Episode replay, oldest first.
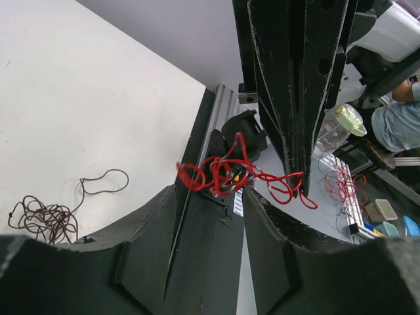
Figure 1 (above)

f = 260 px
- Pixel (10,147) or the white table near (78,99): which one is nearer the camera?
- pixel (10,147)
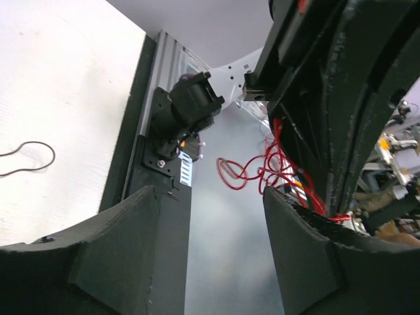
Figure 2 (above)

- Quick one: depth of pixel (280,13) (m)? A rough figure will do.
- ~0.13 meters
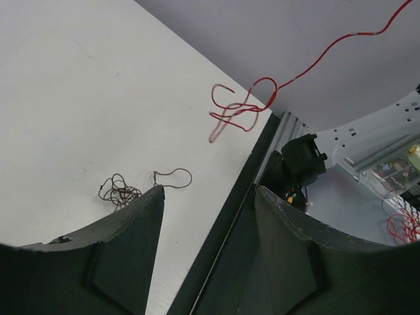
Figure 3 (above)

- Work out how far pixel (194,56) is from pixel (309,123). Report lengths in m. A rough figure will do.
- ~0.41 meters
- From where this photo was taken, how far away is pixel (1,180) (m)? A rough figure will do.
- ~0.35 meters
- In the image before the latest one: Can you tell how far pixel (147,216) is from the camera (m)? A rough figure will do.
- ~0.12 meters
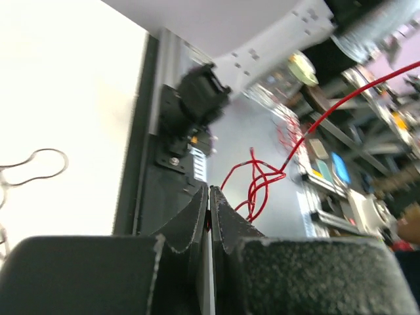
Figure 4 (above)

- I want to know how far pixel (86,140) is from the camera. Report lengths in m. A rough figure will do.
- ~0.38 meters
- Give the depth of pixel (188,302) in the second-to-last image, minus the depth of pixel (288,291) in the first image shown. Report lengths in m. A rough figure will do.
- 0.32 meters
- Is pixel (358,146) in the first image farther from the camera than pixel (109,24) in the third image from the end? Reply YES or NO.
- YES
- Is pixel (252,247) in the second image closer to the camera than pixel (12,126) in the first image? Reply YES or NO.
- NO
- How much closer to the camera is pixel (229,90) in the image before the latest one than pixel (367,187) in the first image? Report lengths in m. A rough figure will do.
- 2.28 meters
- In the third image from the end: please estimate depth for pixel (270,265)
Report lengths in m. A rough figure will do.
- ~0.61 meters
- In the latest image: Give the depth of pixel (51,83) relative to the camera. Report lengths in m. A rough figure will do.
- ~0.38 meters
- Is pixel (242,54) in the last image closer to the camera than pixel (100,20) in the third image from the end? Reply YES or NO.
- YES
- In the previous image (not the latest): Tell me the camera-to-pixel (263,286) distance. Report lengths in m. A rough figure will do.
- ~0.45 meters
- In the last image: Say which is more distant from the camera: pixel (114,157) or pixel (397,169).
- pixel (397,169)
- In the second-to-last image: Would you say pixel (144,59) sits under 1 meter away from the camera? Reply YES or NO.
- YES
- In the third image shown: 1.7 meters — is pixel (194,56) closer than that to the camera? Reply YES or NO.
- YES
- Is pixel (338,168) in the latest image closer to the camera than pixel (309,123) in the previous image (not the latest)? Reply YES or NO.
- NO
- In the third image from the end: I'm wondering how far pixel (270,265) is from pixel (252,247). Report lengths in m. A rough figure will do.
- ~0.07 meters
